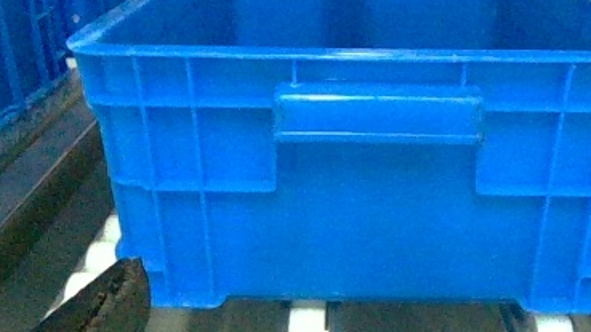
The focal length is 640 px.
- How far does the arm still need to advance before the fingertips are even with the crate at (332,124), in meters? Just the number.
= 0.20
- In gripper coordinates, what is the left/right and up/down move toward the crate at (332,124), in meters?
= left by 0.02 and down by 0.08
